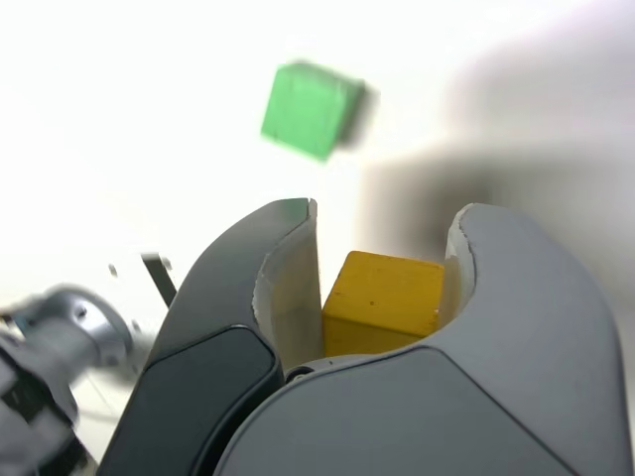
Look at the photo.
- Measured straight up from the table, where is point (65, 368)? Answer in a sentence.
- It's 58 millimetres up.
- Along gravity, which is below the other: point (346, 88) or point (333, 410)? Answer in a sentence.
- It's point (346, 88).
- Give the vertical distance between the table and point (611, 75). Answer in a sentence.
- It's 0 millimetres up.
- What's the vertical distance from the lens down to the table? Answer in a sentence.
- It's 234 millimetres up.
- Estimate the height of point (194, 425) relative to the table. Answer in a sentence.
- Its height is 202 millimetres.
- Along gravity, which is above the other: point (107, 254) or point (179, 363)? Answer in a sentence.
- Point (179, 363) is higher.
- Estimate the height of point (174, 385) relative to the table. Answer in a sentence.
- Its height is 197 millimetres.
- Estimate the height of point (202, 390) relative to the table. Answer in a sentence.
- It's 197 millimetres up.
